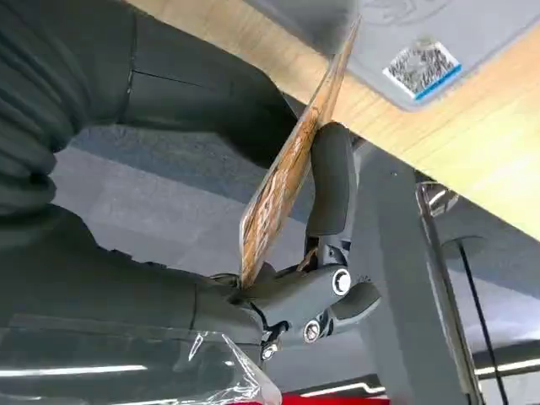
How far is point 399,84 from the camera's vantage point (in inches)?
5.86

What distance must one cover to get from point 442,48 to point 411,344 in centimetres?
97.1

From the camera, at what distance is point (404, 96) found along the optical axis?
0.504 ft

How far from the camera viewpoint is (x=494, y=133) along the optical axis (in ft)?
0.699

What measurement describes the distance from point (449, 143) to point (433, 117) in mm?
28

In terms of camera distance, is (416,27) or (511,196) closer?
(416,27)

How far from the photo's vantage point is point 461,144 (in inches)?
8.68

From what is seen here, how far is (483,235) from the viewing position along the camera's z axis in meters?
1.886

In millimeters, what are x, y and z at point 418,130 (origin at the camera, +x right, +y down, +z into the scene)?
(88, -43, 210)

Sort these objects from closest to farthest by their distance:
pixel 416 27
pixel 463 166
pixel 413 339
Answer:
pixel 416 27, pixel 463 166, pixel 413 339

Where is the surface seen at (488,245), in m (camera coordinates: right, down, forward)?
(1.255, 0.250, 1.984)

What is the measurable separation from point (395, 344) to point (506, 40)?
3.149 ft

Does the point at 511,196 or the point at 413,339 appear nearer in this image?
the point at 511,196

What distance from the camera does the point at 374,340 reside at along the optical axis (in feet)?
3.388

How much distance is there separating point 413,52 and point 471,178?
151 millimetres

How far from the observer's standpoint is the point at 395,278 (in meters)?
1.043

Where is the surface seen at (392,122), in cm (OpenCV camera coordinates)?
(7.1, -4.6, 20.5)

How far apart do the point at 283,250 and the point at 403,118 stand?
1.798 meters

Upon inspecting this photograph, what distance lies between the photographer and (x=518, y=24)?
0.126 metres

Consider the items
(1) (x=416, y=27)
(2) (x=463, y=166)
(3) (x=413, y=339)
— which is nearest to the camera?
(1) (x=416, y=27)

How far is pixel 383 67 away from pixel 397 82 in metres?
0.010

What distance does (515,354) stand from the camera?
4040mm
